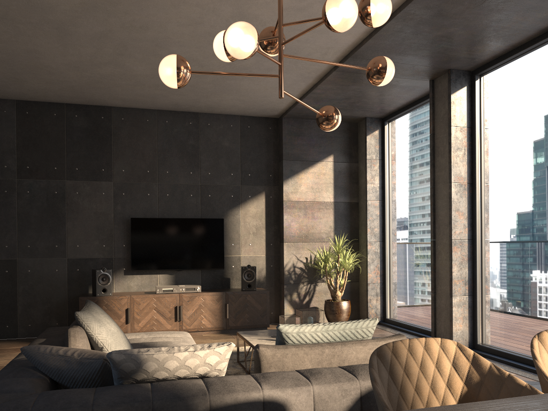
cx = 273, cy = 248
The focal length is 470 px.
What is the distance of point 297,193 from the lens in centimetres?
689

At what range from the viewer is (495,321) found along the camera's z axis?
481 cm

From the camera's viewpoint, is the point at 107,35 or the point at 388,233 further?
the point at 388,233

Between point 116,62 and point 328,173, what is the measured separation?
132 inches

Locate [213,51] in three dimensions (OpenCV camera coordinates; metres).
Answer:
(-0.59, -1.93, 4.60)

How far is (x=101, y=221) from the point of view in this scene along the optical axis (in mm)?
6323

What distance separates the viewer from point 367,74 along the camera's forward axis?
3.15 metres

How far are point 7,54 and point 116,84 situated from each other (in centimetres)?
118

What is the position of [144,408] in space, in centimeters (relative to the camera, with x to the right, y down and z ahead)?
(-48, 59, 174)

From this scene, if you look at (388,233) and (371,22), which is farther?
(388,233)

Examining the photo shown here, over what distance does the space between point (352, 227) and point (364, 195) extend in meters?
0.52

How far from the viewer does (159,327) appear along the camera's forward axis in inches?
237

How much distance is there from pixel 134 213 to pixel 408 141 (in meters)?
3.83

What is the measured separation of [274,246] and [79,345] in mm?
4476

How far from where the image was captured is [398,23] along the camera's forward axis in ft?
13.0

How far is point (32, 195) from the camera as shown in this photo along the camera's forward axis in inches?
240

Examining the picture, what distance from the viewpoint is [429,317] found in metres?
5.89

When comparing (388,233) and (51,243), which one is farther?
(388,233)

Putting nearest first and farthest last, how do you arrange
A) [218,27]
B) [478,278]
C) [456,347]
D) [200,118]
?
1. [456,347]
2. [218,27]
3. [478,278]
4. [200,118]

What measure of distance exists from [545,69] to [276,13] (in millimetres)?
2435

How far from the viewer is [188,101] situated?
618 centimetres

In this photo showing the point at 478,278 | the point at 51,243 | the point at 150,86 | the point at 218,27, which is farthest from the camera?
the point at 51,243

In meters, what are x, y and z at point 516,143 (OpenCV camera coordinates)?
(2.32, -1.01, 4.52)
